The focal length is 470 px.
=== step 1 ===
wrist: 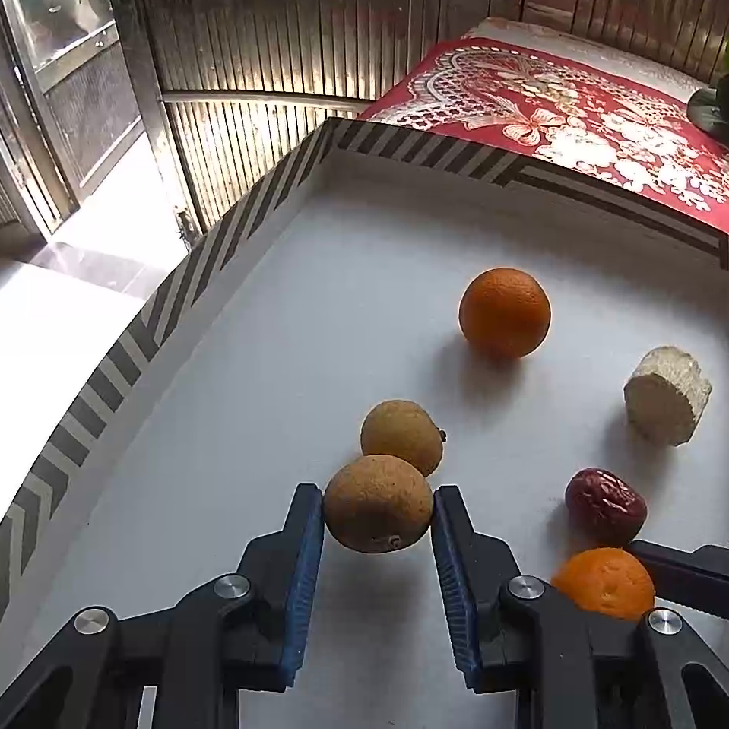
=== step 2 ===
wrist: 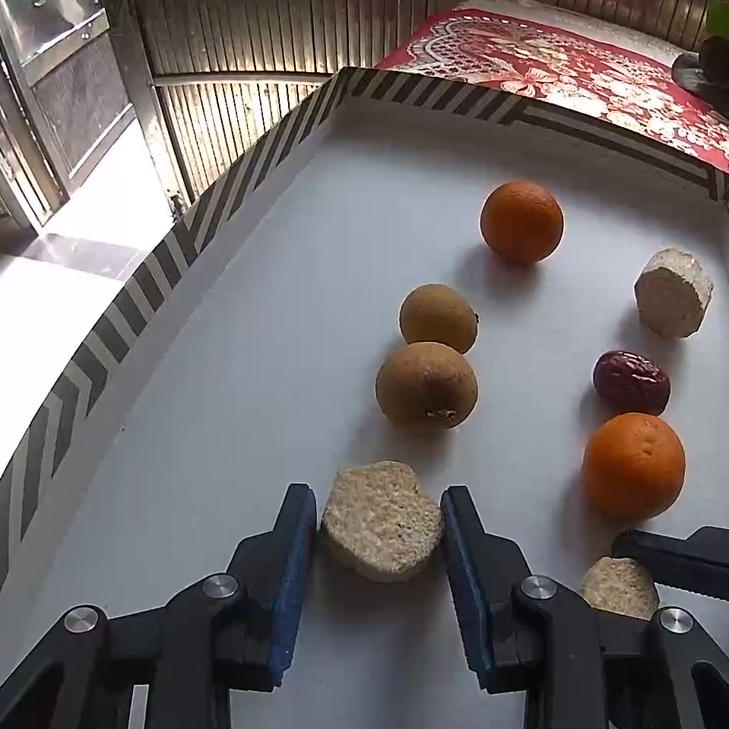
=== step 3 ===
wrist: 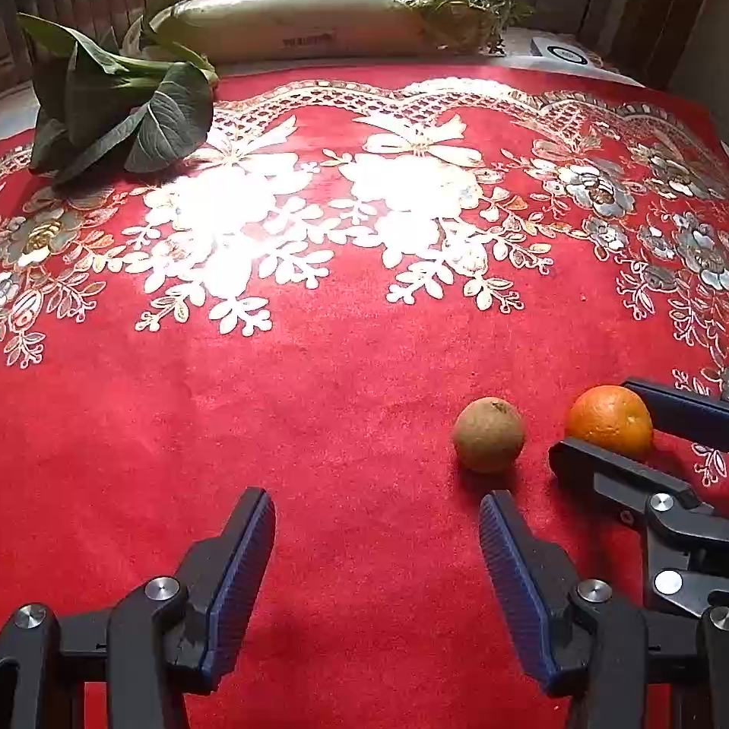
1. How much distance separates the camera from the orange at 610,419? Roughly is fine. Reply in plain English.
It's about 14 centimeters away.
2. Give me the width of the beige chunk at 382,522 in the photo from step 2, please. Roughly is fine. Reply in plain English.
My estimate is 3 centimeters.
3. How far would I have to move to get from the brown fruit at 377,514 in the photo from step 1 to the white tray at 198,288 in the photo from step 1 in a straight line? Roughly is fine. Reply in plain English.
Around 11 centimeters, point to point.
